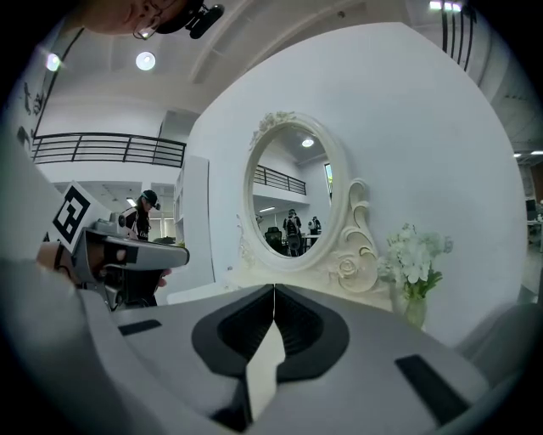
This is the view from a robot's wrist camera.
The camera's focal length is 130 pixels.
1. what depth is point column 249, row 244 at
64 centimeters
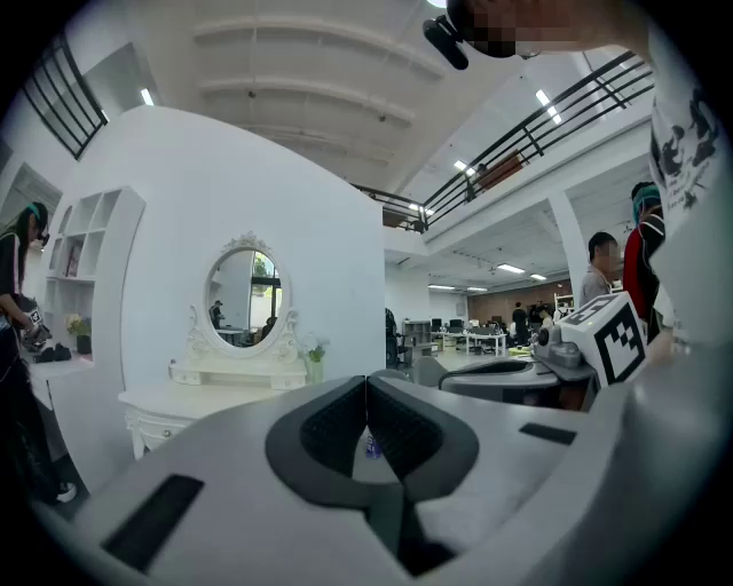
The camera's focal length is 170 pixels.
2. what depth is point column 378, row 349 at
116 centimeters
